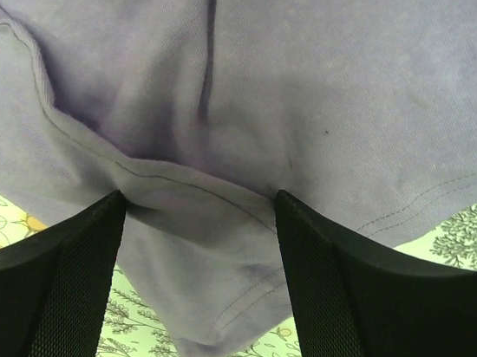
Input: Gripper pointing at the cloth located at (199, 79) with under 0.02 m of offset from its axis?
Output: no
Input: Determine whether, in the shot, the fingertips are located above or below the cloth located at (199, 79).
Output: below
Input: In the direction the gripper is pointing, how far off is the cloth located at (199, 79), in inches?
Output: 0.8 in
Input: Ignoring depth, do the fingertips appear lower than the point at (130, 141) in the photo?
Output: yes
